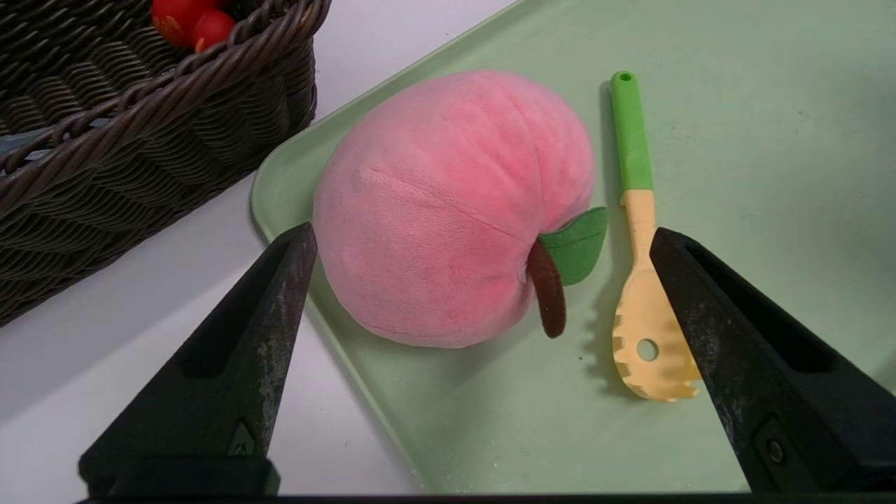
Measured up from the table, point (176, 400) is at 14.5 centimetres.
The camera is 21.4 centimetres above the table.
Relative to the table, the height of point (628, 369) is 1.5 centimetres.
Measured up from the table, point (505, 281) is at 6.3 centimetres.
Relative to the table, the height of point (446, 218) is 8.4 centimetres.
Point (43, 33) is 3.1 centimetres above the table.
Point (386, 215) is 8.3 centimetres above the table.
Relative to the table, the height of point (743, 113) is 0.0 centimetres.
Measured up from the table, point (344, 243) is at 7.1 centimetres.
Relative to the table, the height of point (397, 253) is 7.8 centimetres.
